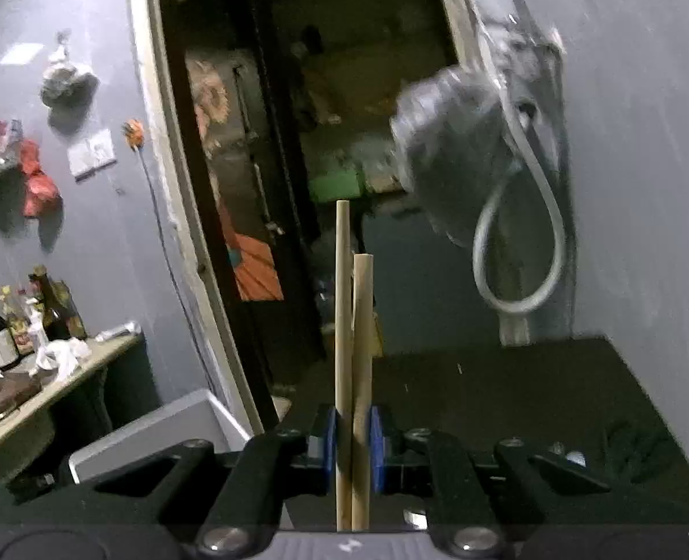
The surface at x=240, y=70 sits 1644 mm from the camera.
The surface at x=135, y=97 lies at roughly 926 mm from the camera.
Of the surface at x=381, y=190 and the surface at x=671, y=435, the one nearer the lens is the surface at x=671, y=435.
The Euclidean distance from the surface at x=176, y=152 to the surface at x=406, y=281 measures 757 mm.
